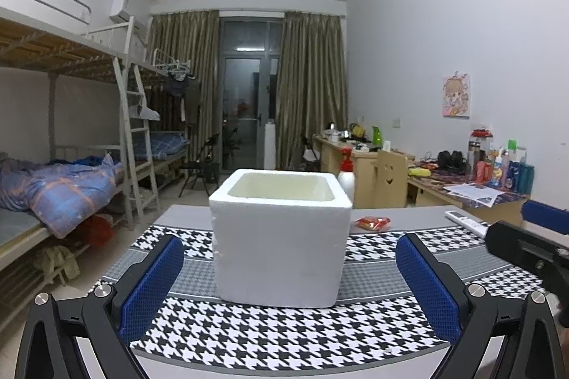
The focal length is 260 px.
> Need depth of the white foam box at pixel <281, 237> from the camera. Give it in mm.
300 mm
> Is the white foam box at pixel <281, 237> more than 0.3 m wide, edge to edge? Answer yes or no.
no
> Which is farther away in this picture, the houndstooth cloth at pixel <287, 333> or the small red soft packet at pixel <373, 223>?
the small red soft packet
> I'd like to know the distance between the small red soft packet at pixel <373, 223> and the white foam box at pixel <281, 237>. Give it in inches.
14.4 in
